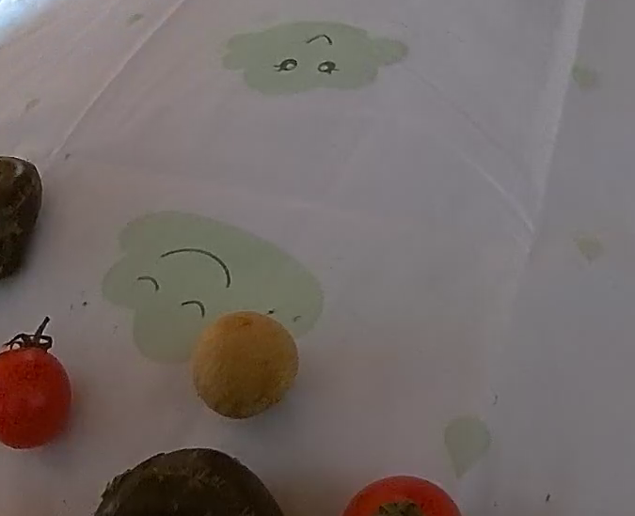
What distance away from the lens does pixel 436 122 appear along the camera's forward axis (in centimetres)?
17.5

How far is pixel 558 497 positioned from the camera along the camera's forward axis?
11.0cm

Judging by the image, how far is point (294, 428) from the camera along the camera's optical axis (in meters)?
0.130

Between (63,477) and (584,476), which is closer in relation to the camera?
(584,476)

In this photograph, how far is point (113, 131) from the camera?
0.200 m

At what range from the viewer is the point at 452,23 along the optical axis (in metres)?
0.203

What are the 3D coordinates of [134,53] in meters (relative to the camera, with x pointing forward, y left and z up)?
(0.226, 0.078, 0.089)

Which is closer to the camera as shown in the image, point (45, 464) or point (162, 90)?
point (45, 464)

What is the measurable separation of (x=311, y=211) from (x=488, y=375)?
0.067 metres

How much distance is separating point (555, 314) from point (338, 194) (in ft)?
0.225

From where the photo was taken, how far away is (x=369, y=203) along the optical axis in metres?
0.161

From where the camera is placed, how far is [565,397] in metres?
0.122

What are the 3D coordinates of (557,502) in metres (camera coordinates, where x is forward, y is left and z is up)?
(0.110, -0.052, -0.052)

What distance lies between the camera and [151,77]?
213 millimetres

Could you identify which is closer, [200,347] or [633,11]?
[200,347]

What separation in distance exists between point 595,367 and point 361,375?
5.6 centimetres

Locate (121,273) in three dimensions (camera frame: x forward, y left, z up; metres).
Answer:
(0.164, 0.057, -0.003)

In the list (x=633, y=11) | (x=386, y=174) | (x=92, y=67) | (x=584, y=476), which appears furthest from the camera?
(x=92, y=67)

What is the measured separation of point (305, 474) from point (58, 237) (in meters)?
0.114

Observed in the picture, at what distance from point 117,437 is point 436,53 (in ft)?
0.522

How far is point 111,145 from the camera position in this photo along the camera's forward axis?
0.642 feet

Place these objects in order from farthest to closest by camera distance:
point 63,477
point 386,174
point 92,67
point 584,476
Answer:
point 92,67, point 386,174, point 63,477, point 584,476

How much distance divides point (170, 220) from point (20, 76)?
142 mm
